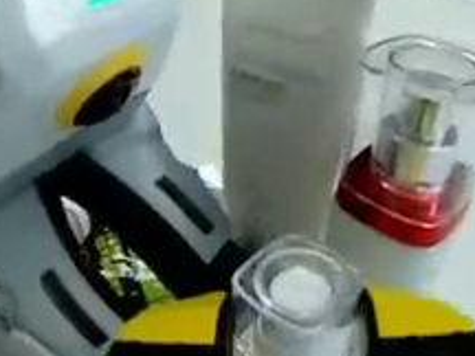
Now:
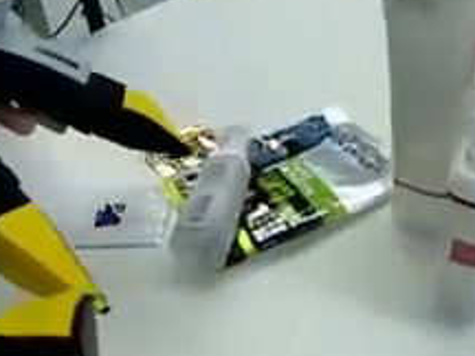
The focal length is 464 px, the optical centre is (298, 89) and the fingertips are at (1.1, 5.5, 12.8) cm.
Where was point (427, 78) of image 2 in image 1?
[266, 179]
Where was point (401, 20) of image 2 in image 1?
[238, 103]
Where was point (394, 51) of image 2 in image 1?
[229, 138]
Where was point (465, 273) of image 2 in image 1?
out of view
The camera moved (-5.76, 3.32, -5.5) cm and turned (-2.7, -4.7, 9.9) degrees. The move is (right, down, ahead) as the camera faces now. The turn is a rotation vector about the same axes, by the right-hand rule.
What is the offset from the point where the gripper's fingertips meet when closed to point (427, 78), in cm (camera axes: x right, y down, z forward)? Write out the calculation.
In image 1: (266, 179)
Lens distortion: small
Corrected for the turn = (266, 179) rotated by (2.7, 4.7, -9.9) degrees = (318, 157)
Disparity in x = 318 − 427 = -109 px
Pixels from centre = 318 − 298 = 20 px
Depth = (focal length × move right − pixels from centre × move ahead) / disparity = (464 × (-5.76) − 20 × (-5.5)) / (-109) = (-2672.64 − (-110)) / (-109) = -2562.64 / (-109) = 23.5 cm
Right of the camera ≈ 6.7 cm
Down from the camera ≈ -0.6 cm
Offset = (right, down, depth) − fingertips = (6.7, -0.6, 23.5) − (1.1, 5.5, 12.8) = (5.6, -6.1, 10.7) cm
Between the fingers? no
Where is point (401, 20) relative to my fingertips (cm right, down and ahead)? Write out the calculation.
In image 1: (238, 103)
Lens distortion: small
Corrected for the turn = (238, 103) rotated by (2.7, 4.7, -9.9) degrees = (278, 88)
Disparity in x = 278 − 401 = -123 px
Pixels from centre = 278 − 298 = -20 px
Depth = (focal length × move right − pixels from centre × move ahead) / disparity = (464 × (-5.76) − (-20) × (-5.5)) / (-123) = (-2672.64 − 110) / (-123) = -2782.64 / (-123) = 22.6 cm
Right of the camera = (x − centre x) × depth / focal length = (401 − 298) × 22.6 / 464 = 5.0 cm
Down from the camera = (y − centre y) × depth / focal length = (20 − 89) × 22.6 / 464 = -3.4 cm
Offset = (right, down, depth) − fingertips = (5.0, -3.4, 22.6) − (1.1, 5.5, 12.8) = (3.9, -8.9, 9.8) cm
Between the fingers? no
